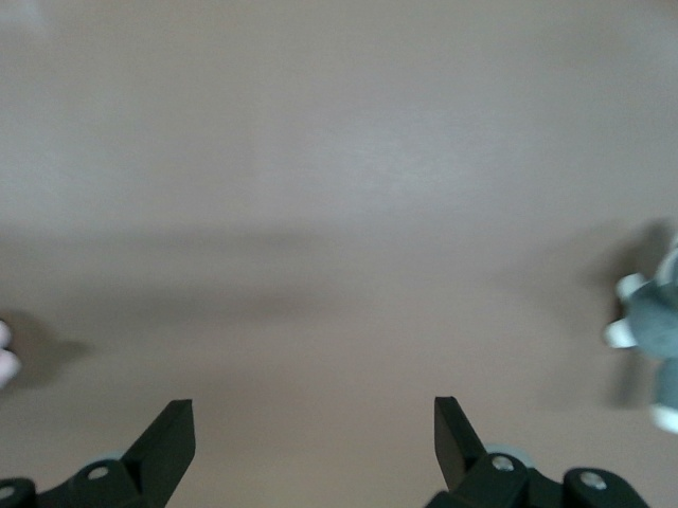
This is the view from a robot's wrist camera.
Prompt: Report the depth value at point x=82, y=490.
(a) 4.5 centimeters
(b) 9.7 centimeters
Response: b

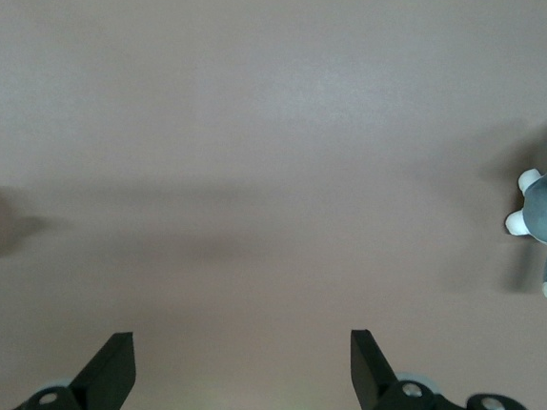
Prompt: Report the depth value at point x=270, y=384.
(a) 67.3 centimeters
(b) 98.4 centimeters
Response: a

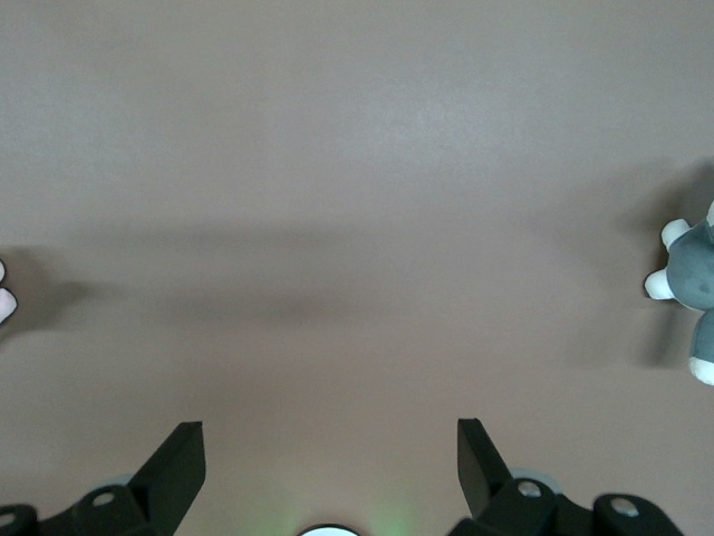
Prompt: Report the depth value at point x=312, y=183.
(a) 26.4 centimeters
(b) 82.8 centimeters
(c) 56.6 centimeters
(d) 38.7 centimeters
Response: c

